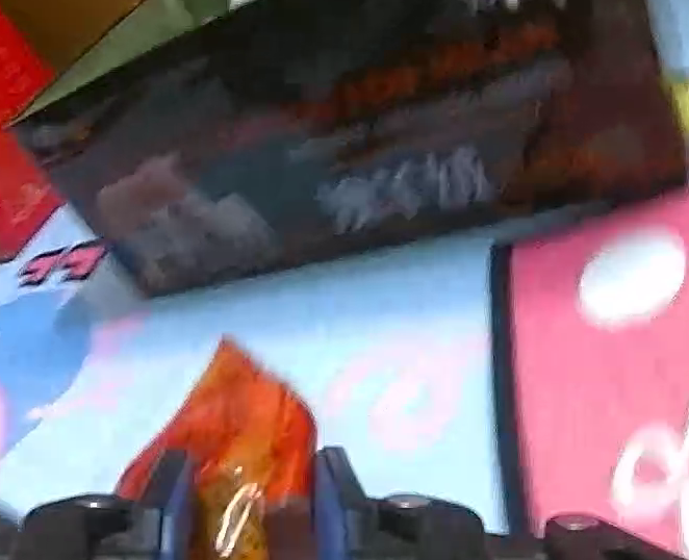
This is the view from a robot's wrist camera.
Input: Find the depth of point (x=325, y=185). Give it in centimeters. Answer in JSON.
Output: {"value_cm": 22.3}
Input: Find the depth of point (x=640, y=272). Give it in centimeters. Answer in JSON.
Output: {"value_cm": 17.0}
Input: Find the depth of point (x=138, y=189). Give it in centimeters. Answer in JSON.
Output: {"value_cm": 24.8}
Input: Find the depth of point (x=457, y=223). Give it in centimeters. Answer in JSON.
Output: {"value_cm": 21.5}
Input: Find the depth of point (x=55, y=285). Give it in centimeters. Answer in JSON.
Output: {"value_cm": 33.9}
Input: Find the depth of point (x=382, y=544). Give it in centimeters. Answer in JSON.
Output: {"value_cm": 9.7}
